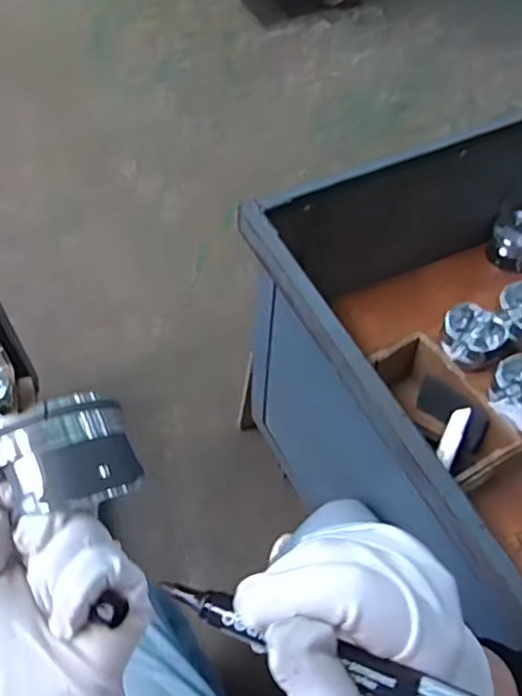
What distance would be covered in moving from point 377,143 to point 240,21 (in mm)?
729

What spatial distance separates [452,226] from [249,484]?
0.686m

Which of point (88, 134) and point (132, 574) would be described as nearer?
point (132, 574)

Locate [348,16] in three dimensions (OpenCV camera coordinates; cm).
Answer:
(28.4, -109.2, 220.5)

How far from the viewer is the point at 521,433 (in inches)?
28.08

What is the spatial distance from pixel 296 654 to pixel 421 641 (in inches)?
1.91

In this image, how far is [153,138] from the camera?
73.94 inches

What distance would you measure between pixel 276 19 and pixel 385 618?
2225mm

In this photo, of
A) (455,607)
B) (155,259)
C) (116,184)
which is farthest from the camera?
(116,184)

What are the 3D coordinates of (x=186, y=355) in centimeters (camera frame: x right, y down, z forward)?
(-19.2, 2.9, 152.7)

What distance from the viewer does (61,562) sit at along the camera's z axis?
0.275 meters

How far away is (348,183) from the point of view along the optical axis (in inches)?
32.48

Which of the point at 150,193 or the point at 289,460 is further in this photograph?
the point at 150,193

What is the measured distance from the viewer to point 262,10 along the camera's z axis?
211.7cm

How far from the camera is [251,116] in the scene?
1.885 metres

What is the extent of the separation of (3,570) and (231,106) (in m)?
1.815

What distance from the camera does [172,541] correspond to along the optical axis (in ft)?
3.705

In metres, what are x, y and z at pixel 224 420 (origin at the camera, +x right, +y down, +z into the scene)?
(-0.084, 0.167, 1.337)

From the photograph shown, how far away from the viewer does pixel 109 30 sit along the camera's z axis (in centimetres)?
221.8

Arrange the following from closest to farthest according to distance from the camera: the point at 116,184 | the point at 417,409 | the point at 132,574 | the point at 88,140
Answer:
1. the point at 132,574
2. the point at 417,409
3. the point at 116,184
4. the point at 88,140

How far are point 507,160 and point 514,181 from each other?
0.169 feet

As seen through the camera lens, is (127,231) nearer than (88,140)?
Yes

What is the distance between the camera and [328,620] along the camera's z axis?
21.3 cm
